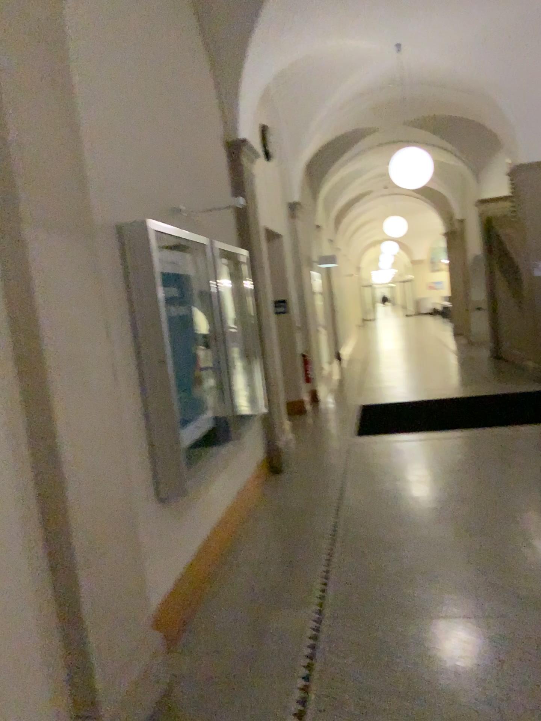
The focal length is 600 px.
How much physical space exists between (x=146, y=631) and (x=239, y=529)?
75.7 inches

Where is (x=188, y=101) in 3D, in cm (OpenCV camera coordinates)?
(-64, -199, 472)

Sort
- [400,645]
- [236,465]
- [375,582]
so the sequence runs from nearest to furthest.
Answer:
[400,645] < [375,582] < [236,465]

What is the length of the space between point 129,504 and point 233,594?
116cm

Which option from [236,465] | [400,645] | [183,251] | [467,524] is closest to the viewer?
[400,645]

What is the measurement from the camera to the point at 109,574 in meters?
2.40

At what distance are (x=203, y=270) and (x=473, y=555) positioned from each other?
100 inches

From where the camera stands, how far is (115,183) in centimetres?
312

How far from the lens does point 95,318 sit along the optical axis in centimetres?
254

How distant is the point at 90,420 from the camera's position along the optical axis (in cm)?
238

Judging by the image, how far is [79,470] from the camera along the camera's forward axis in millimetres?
2248

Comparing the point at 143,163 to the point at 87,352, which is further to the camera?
the point at 143,163

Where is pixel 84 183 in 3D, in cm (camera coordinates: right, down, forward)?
(-80, -74, 259)

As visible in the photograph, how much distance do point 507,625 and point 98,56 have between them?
11.4ft

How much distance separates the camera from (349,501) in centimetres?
483

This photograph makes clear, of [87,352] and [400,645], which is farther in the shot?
[400,645]

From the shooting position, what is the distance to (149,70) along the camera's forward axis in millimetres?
3842

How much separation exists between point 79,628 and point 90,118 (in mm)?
2231

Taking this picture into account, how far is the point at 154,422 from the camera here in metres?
3.14

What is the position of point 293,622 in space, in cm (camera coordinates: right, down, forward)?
(12, 142, 314)

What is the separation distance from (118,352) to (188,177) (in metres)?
1.99

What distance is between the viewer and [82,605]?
218 centimetres

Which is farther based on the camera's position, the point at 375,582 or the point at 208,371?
the point at 208,371
